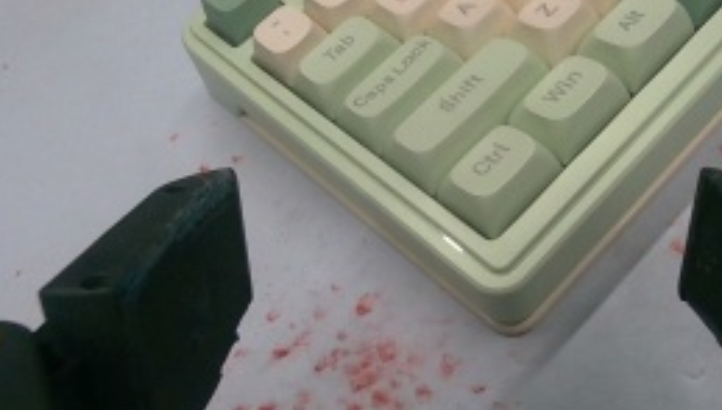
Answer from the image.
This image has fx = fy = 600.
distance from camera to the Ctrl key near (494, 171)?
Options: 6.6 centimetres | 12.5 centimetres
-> 12.5 centimetres
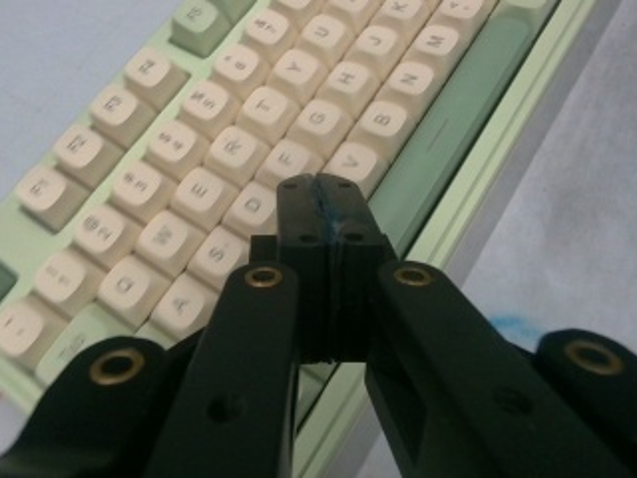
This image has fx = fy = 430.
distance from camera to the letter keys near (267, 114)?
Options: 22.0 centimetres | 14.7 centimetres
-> 14.7 centimetres
